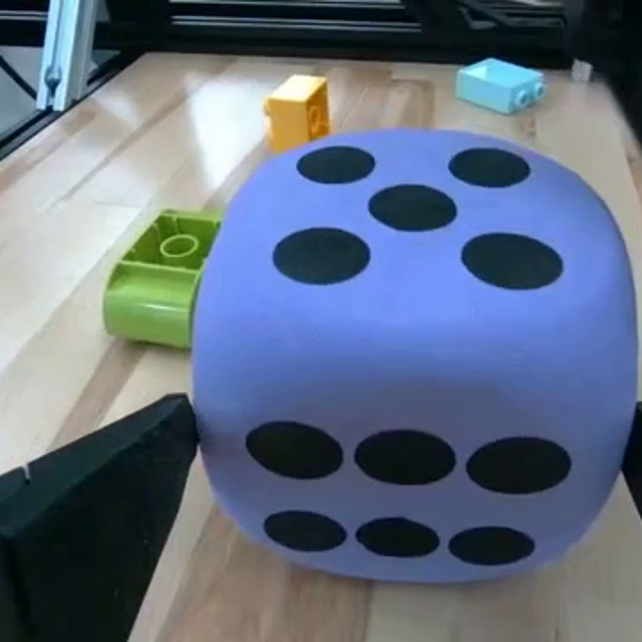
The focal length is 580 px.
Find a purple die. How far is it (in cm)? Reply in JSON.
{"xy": [411, 348], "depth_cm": 8.8}
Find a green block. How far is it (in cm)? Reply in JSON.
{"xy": [163, 277], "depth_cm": 19.2}
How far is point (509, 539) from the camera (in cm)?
11.0
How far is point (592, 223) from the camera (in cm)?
10.2
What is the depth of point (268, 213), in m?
0.107
